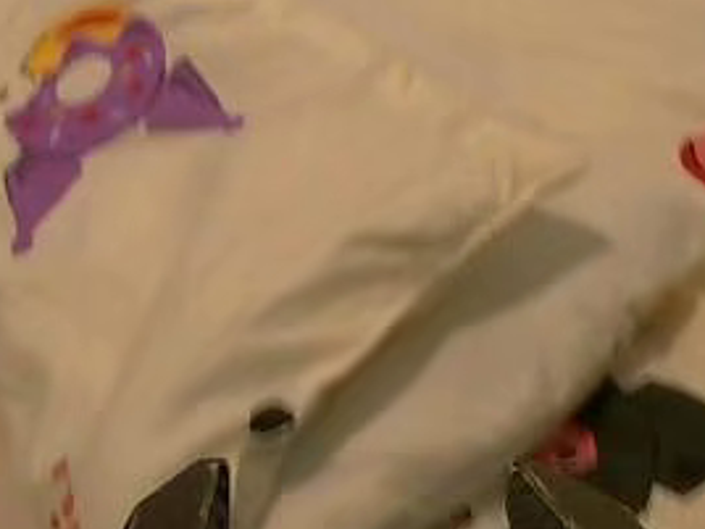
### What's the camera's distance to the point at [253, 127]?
roughly 0.471 m

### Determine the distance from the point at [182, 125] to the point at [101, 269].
roughly 0.077 m

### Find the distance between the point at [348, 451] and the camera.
roughly 0.401 m

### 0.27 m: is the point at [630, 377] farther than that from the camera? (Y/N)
Y

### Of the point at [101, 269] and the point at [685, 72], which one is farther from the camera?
the point at [685, 72]

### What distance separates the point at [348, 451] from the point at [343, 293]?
roughly 0.059 m

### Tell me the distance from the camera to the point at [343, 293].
roughly 0.404 m

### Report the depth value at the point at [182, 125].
roughly 0.486 m

